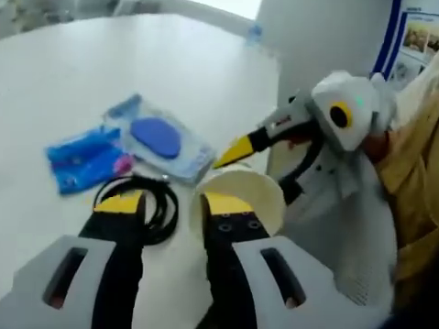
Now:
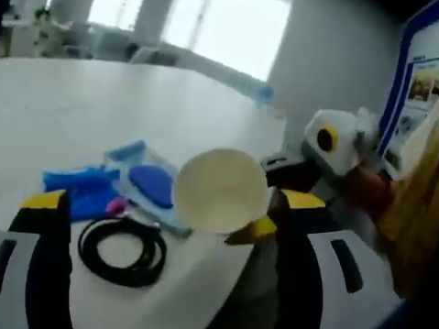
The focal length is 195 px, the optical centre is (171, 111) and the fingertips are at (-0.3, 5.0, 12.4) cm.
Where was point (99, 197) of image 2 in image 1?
[104, 159]
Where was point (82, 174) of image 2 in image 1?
[84, 141]
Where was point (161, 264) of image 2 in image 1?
[176, 216]
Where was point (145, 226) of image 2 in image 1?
[154, 181]
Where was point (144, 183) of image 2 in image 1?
[146, 137]
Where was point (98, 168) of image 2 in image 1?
[98, 130]
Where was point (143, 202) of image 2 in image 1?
[148, 156]
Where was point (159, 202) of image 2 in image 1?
[163, 154]
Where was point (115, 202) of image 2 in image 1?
[121, 161]
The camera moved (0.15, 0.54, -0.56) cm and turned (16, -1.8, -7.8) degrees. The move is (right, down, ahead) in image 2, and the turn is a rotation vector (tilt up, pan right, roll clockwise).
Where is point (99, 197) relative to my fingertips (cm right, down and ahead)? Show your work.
In image 1: (104, 159)
Lens distortion: too large to triangulate
Depth by eye ≈ 26.5 cm
Right of the camera ≈ -11.2 cm
Down from the camera ≈ 13.2 cm
Offset = (right, down, depth) - fingertips = (-11.2, 13.2, 26.5) - (-0.3, 5.0, 12.4) = (-10.9, 8.2, 14.1) cm
Would closing now pinch that exact spot? no
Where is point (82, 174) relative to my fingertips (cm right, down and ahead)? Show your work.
In image 1: (84, 141)
Lens distortion: too large to triangulate
Depth by eye ≈ 27.0 cm
Right of the camera ≈ -13.9 cm
Down from the camera ≈ 9.8 cm
Offset = (right, down, depth) - fingertips = (-13.9, 9.8, 27.0) - (-0.3, 5.0, 12.4) = (-13.6, 4.8, 14.6) cm
Would closing now pinch that exact spot? no
